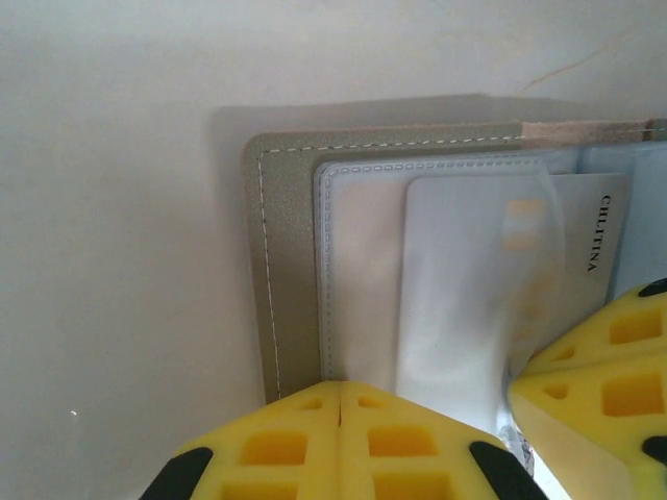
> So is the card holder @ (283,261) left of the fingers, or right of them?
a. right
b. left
b. left
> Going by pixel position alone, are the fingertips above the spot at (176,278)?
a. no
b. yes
a. no
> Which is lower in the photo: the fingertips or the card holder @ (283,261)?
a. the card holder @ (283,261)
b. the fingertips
b. the fingertips
